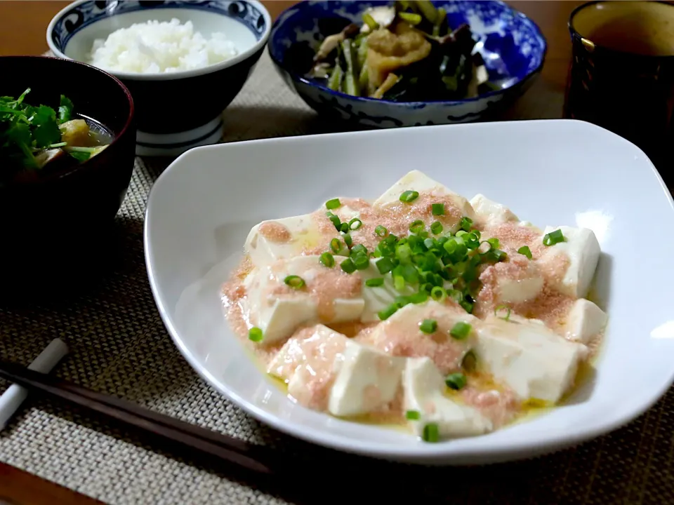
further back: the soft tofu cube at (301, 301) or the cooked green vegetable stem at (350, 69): cooked green vegetable stem
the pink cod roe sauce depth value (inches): 13.9
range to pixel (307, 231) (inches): 15.9
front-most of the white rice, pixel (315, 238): pixel (315, 238)
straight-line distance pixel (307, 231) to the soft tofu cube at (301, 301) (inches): 2.0
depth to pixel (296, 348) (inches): 14.1
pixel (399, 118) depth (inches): 18.8
